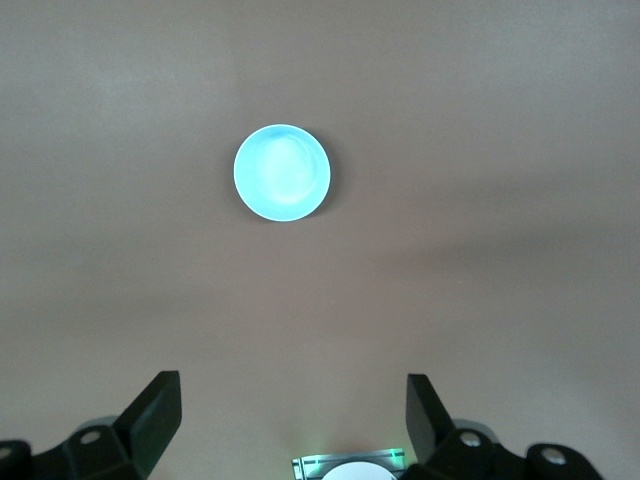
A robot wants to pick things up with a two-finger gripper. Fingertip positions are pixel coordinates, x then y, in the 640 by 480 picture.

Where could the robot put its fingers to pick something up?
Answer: [[275, 224], [276, 183]]

